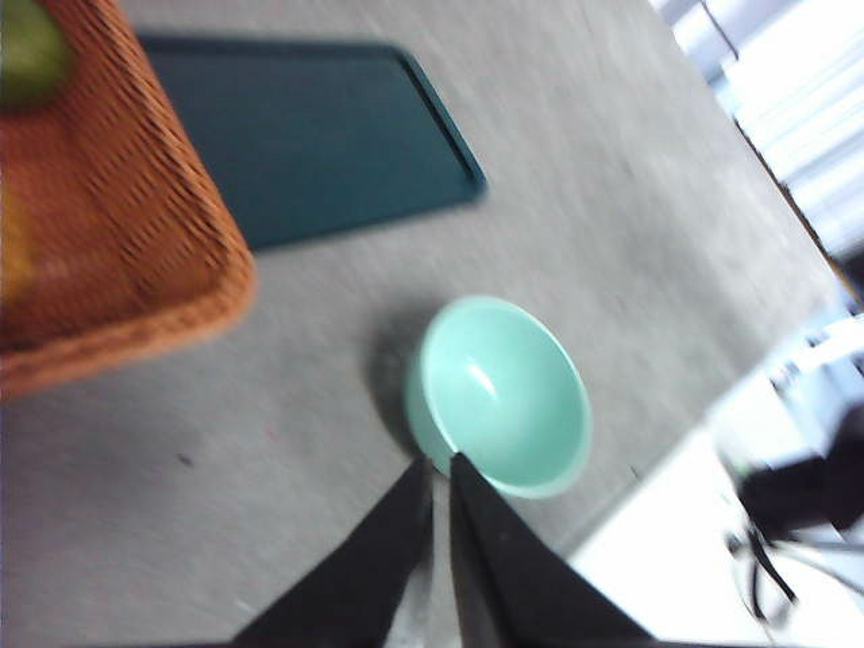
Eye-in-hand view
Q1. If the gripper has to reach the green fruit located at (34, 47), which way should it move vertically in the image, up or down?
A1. up

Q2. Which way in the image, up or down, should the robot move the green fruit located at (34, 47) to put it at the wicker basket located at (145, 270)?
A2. down

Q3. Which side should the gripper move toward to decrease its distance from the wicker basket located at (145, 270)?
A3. left

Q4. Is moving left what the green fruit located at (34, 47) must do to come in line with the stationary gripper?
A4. no

